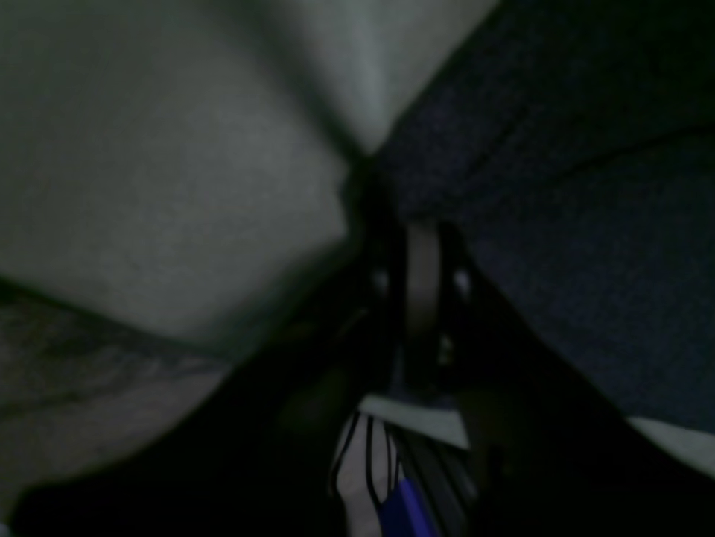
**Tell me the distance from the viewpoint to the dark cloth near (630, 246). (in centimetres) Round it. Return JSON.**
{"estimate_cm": 11}

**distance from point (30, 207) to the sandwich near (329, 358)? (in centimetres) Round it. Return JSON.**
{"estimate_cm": null}

